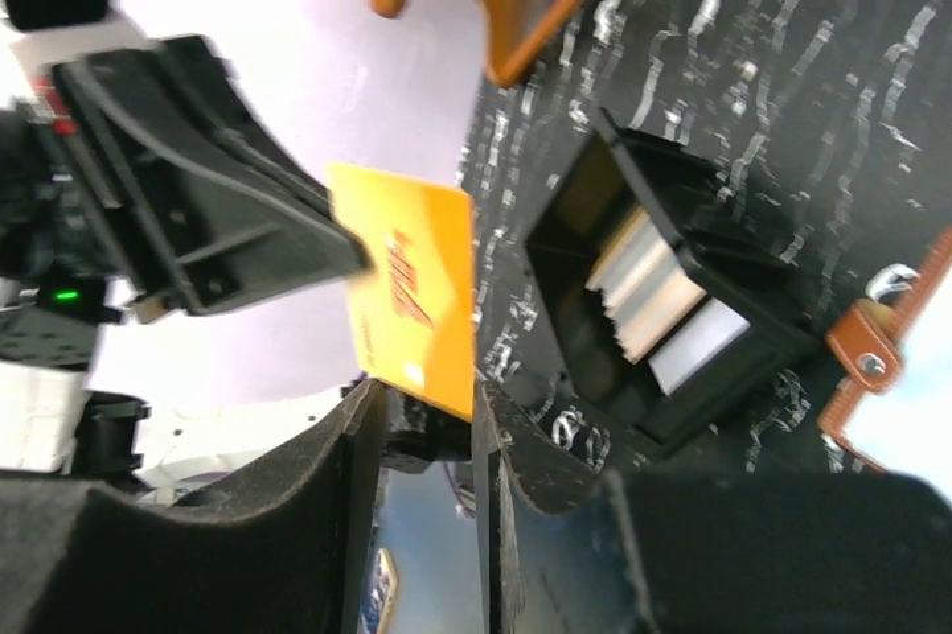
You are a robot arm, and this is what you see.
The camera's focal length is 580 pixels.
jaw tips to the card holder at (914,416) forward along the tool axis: 3.5 centimeters
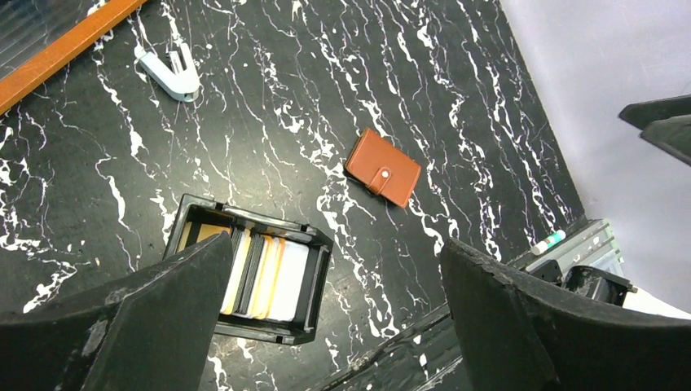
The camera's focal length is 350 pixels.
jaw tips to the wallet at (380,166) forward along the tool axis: 27.3 centimeters
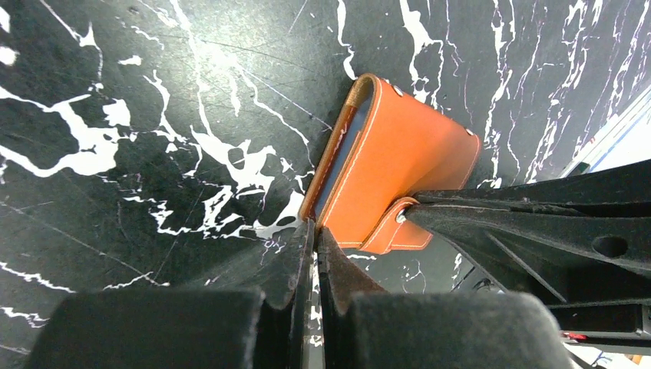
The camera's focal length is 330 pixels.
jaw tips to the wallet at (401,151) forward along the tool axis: 2.7 centimeters
